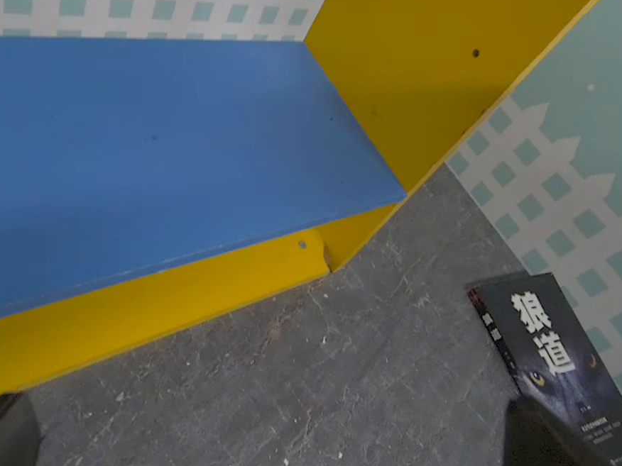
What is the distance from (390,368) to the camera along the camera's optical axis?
20.64 inches

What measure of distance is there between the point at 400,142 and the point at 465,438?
0.285m

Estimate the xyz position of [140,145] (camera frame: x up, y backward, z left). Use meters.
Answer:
(0.060, -0.333, 0.125)

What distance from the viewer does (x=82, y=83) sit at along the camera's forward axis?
13.16 inches

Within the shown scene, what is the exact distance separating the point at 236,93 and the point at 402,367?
0.315 m

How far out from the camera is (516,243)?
0.782 meters

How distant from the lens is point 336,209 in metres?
0.396

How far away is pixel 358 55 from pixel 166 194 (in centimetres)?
24.2

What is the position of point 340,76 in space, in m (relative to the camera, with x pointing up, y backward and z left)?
(0.153, -0.479, -0.030)

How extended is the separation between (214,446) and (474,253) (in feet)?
1.445

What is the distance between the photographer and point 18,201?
270mm

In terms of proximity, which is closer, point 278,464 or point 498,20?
point 498,20

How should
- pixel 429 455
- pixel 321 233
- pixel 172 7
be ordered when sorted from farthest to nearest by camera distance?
1. pixel 172 7
2. pixel 321 233
3. pixel 429 455

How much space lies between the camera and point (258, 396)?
440 mm

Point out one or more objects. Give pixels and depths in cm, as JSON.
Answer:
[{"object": "black paperback", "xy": [554, 353], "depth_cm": 63.5}]

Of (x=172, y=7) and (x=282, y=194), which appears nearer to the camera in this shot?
(x=282, y=194)

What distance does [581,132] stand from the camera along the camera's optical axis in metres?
0.673

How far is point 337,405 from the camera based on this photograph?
0.474 metres
